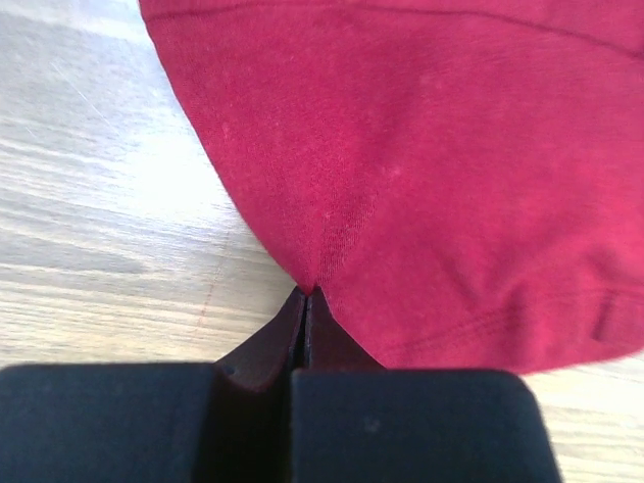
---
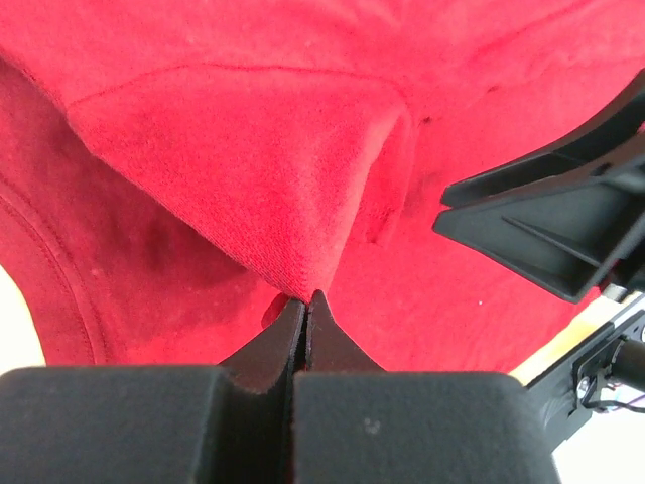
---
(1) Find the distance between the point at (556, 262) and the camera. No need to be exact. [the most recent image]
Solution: about 8 in
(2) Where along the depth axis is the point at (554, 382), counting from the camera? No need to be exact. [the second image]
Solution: about 19 in
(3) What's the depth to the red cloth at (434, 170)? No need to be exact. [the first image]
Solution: about 6 in
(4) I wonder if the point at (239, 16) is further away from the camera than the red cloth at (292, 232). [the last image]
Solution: yes
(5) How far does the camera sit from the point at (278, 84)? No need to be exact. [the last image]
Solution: about 7 in
